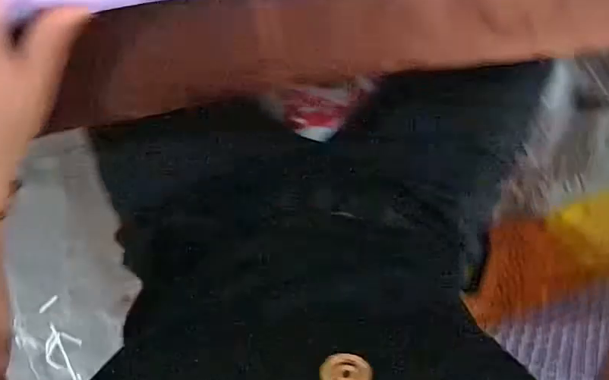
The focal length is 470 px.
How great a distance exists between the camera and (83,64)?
0.222 m

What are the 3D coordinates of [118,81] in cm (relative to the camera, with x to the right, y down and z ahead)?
(-10.0, -5.9, 23.4)

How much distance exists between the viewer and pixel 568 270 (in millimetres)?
928

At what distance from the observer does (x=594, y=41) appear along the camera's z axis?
10.19 inches

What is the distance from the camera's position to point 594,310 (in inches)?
30.12

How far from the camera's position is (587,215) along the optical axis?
1.172 m

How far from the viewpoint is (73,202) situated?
3.519 ft

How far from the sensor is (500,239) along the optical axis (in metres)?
1.113

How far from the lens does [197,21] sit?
0.222 metres

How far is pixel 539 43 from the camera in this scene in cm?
25.6
